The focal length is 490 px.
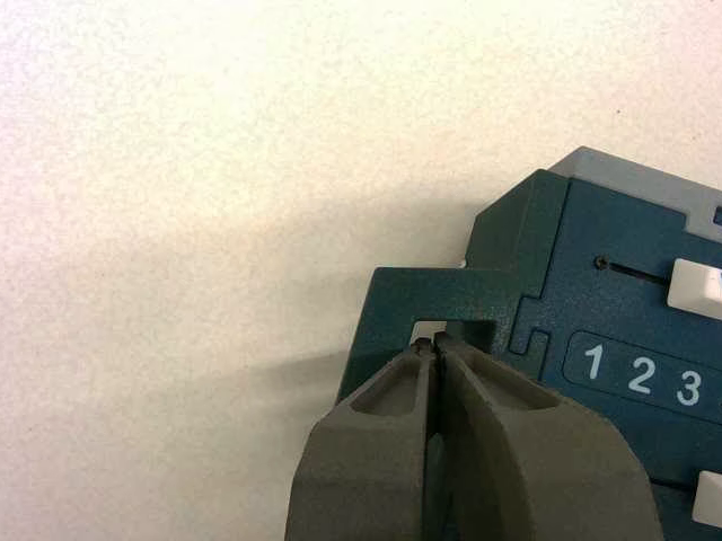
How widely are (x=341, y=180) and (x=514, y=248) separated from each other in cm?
10.7

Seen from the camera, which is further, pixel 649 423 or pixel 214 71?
pixel 214 71

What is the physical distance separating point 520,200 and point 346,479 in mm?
106

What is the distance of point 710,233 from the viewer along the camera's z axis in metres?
0.138

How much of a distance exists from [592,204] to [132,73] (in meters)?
0.203

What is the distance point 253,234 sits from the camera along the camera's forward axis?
0.727ft

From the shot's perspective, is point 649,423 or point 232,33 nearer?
point 649,423

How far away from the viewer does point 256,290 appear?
22.0cm

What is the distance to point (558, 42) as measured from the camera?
232 millimetres

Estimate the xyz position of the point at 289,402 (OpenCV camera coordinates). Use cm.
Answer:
(-3.1, 5.8, 21.6)

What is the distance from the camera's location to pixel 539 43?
23.2cm

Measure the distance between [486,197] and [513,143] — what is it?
0.030m

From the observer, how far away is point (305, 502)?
0.070m

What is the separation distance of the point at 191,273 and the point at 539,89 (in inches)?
7.21

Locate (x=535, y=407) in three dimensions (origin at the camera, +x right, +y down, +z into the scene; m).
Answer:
(0.033, 0.026, 0.089)

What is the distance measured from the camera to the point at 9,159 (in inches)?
8.75

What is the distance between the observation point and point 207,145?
0.224 metres

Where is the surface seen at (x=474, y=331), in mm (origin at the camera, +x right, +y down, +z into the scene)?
(34, 18, 144)

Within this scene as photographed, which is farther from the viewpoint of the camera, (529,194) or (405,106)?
(405,106)

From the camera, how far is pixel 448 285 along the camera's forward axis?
13.7 centimetres

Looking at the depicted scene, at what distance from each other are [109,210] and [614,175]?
20.1cm
